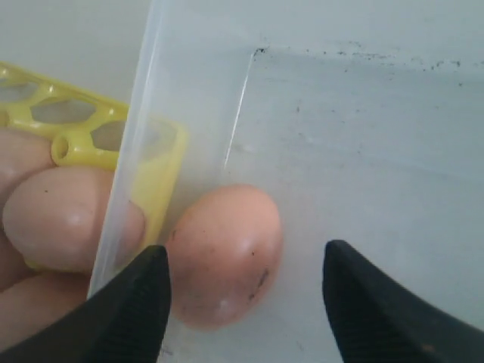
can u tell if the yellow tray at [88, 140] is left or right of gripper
left
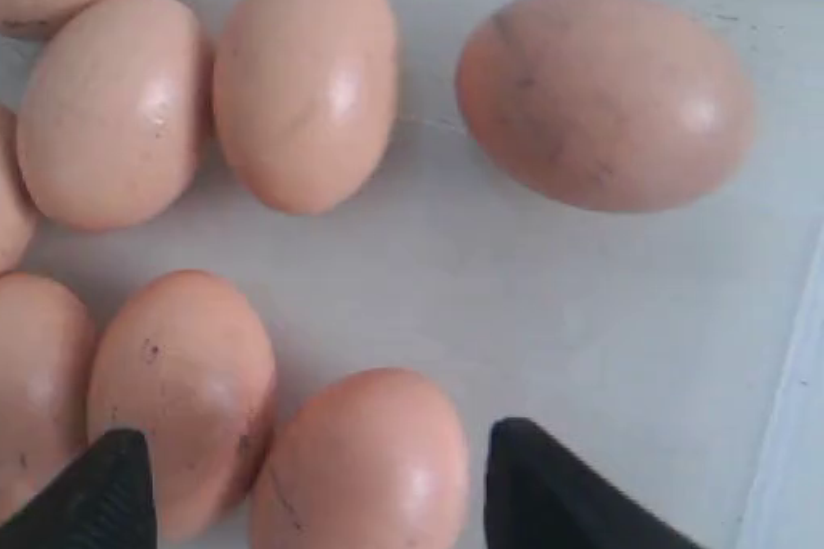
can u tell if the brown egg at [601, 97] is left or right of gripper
right
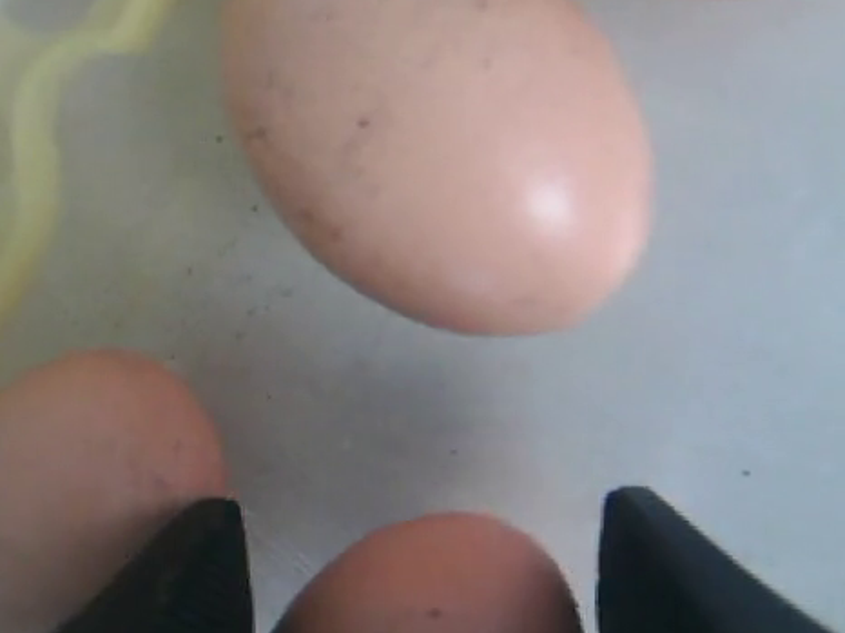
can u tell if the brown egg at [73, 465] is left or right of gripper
left
